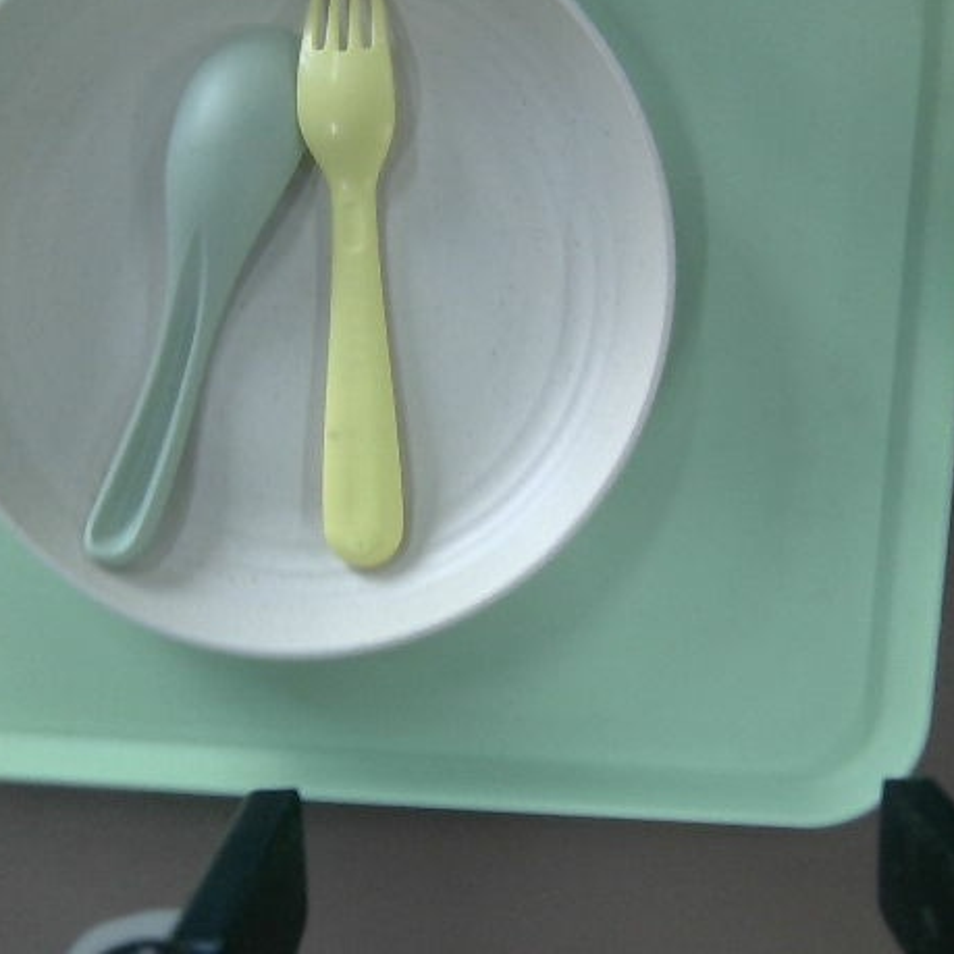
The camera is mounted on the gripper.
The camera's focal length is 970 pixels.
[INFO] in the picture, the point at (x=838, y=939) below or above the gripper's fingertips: Below.
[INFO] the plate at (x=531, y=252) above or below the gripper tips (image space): Above.
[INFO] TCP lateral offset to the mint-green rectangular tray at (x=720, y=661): Right by 1.9 in.
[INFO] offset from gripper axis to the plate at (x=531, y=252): Left by 0.3 in and up by 4.1 in.
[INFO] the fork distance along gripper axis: 4.4 in.
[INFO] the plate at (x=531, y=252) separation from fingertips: 6.3 in.
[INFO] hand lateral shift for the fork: Left by 2.3 in.
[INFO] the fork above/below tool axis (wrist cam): Up by 5.9 in.
